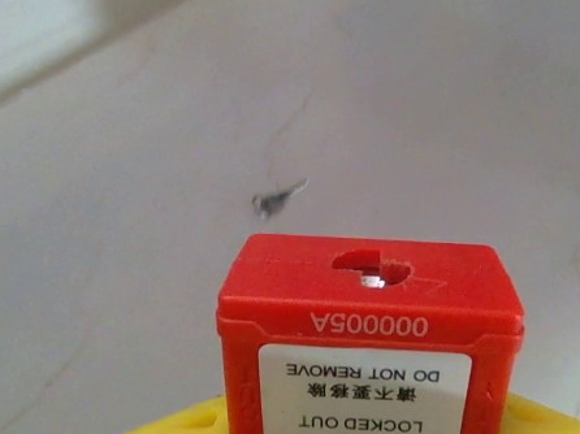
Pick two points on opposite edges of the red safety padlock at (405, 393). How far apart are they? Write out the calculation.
Actual size ≈ 3.6 cm
Endpoints: (227, 384), (505, 398)
Size in pixels = √((505 − 227)² + (398 − 384)²) = 278 px
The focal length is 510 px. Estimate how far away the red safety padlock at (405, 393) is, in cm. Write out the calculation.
Distance from the camera = focal length × actual size / size in pixels = 510 × 3.6 / 278 = 6.6 cm
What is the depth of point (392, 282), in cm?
7.2
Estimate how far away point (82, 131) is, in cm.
39.8
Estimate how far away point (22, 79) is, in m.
0.46
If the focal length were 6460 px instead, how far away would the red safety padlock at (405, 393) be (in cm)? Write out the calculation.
Distance from the camera = focal length × actual size / size in pixels = 6460 × 3.6 / 278 = 83.7 cm
